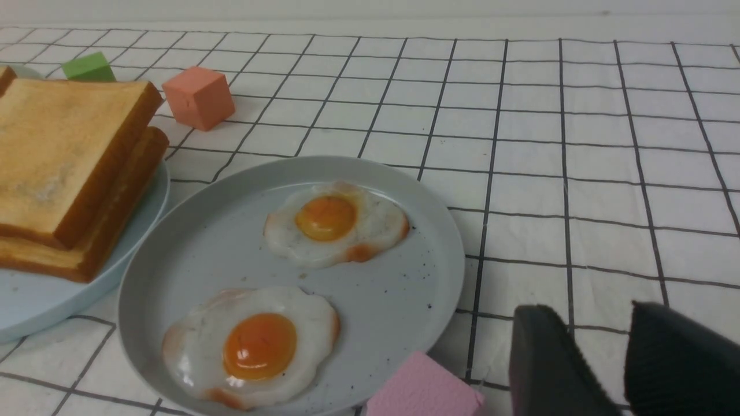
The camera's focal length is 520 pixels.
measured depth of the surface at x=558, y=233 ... 31.1 centimeters
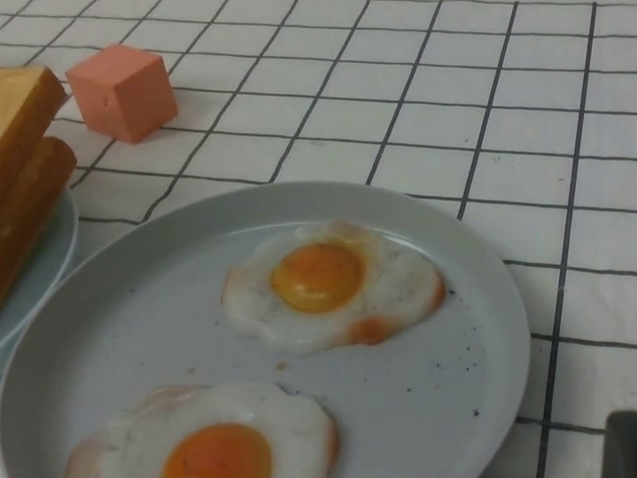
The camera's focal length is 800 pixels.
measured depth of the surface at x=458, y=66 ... 45.5 centimeters
